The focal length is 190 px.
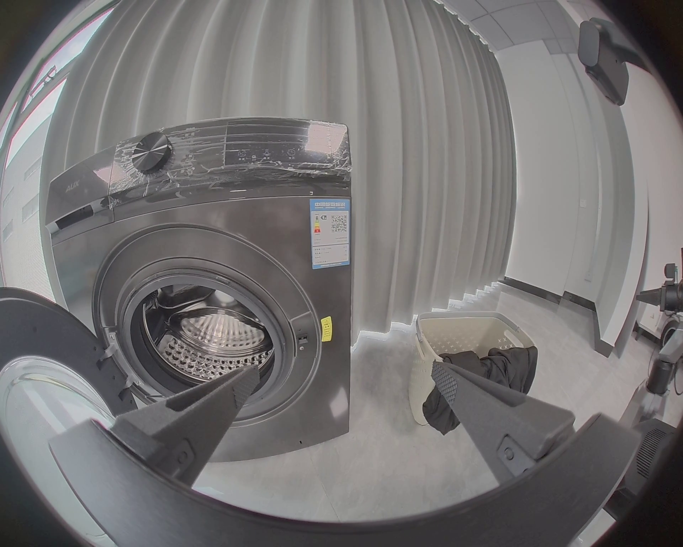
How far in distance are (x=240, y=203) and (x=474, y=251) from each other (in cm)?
162.5

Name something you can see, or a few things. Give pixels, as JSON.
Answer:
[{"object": "door", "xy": [40, 377]}]

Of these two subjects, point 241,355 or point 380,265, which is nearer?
point 241,355

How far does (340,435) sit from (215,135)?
31.81 inches

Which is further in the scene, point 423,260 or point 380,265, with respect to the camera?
point 423,260

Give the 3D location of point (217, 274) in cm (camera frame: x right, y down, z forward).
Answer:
(-18.6, 0.1, 24.6)

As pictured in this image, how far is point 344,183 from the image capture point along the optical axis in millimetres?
271

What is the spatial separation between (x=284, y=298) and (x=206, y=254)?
13.9 centimetres

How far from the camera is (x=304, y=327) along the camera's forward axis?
32.6cm

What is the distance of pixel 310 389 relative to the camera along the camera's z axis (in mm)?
371

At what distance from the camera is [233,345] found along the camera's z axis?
0.52m

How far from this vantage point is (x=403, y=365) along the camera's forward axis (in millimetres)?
818

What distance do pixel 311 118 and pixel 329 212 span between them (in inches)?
21.89

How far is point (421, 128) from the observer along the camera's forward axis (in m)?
0.75

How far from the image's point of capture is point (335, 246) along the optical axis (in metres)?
0.30

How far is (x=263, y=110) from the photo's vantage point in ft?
1.66

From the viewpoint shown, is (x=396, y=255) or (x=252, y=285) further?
(x=396, y=255)

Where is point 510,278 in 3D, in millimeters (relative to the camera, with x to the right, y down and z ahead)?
(1988, 58, 1693)
